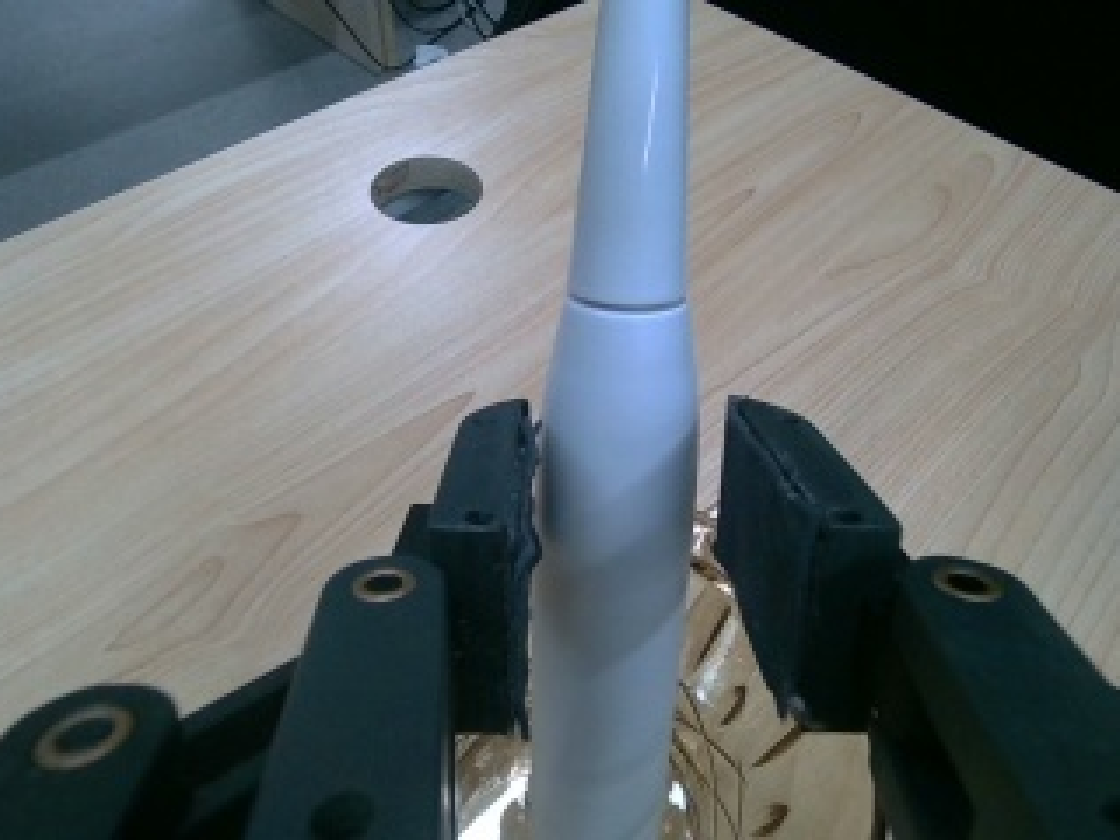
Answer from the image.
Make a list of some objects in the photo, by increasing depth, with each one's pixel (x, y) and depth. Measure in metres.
black plastic part: [362, 743], 0.065 m
black plastic part: [477, 533], 0.091 m
black plastic part: [813, 558], 0.091 m

